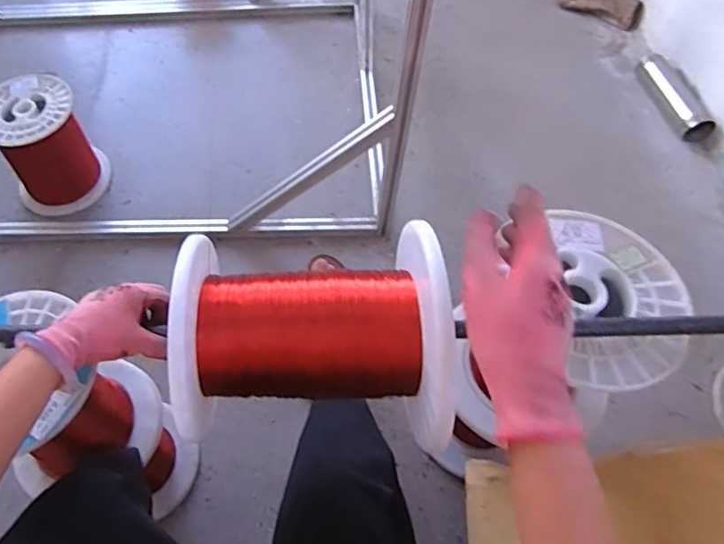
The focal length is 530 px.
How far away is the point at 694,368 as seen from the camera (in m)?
1.031

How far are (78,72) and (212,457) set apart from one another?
1.083m

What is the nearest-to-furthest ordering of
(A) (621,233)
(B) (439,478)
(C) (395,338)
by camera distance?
(C) (395,338) < (A) (621,233) < (B) (439,478)

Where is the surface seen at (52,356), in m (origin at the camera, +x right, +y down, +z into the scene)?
(-0.266, 0.072, 0.426)

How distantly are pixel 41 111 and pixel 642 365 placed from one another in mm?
1051

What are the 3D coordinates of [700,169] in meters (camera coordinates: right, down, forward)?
(0.701, -0.228, 1.239)

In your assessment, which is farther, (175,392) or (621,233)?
(621,233)

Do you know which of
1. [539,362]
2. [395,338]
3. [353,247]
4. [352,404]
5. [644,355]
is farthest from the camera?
[353,247]

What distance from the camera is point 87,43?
4.536 ft

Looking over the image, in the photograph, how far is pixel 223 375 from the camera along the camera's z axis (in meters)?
0.491

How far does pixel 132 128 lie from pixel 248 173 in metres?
0.359

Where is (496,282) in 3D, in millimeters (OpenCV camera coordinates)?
(85, 5, 372)

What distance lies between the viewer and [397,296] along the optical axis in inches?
19.70

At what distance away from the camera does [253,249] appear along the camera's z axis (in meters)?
1.104

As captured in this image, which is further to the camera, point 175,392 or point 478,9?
point 478,9

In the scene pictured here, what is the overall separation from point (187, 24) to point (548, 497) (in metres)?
1.574

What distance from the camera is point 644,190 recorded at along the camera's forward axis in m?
1.295

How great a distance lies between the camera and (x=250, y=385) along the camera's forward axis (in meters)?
0.502

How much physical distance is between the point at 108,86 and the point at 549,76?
118.7 centimetres

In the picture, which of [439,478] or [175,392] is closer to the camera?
[175,392]

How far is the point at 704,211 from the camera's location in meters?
1.213

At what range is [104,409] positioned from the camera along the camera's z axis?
2.074ft

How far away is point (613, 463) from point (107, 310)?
1.797 feet
